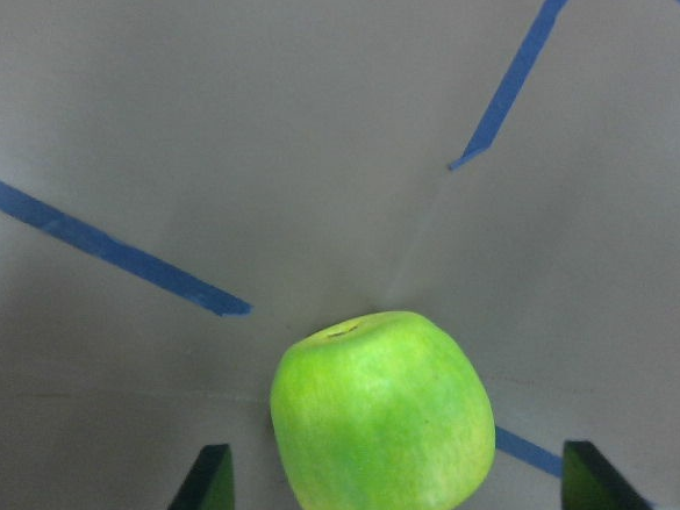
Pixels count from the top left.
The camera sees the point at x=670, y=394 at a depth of 27 cm.
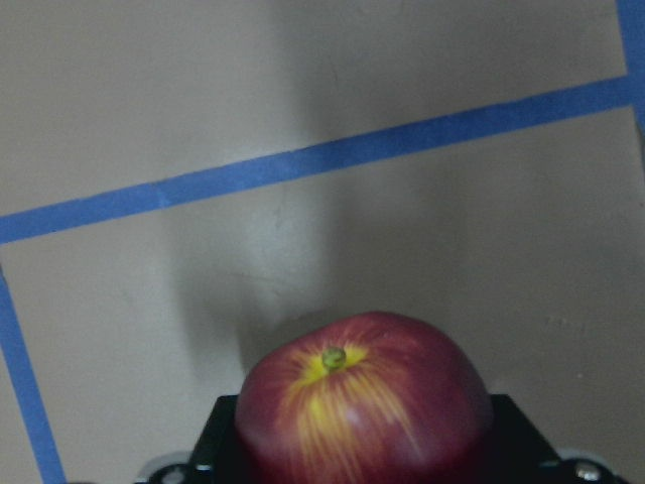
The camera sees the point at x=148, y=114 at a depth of 16 cm.
